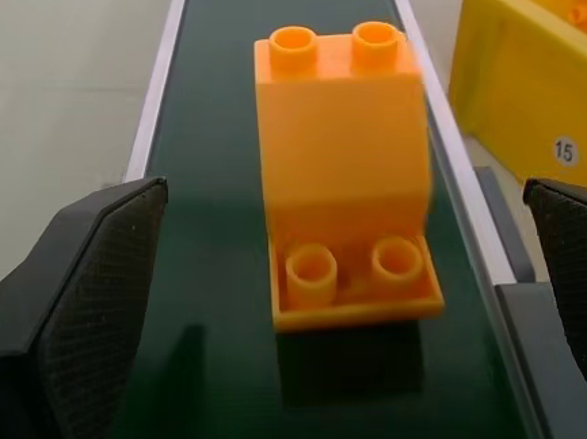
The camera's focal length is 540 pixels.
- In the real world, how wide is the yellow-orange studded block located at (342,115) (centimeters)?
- 3.0 centimeters
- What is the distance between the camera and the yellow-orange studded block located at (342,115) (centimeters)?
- 9.5 centimeters
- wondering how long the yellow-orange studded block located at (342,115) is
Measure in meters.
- 0.054 meters
